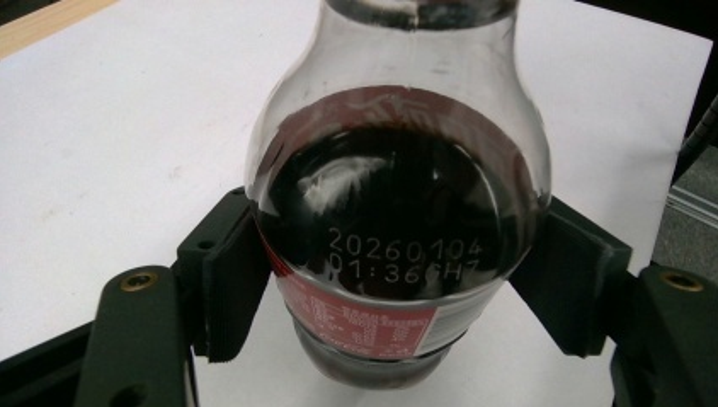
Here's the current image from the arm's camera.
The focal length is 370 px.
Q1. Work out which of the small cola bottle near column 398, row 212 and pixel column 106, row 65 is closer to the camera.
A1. the small cola bottle near column 398, row 212

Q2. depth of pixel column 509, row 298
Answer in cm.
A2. 20.5 centimetres

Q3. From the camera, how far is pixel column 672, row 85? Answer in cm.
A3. 31.0 centimetres

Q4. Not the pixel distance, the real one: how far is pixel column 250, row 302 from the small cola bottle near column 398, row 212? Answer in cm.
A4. 4.7 centimetres

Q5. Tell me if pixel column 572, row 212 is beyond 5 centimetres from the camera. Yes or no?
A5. yes

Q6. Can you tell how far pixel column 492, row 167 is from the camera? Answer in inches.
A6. 2.7 inches

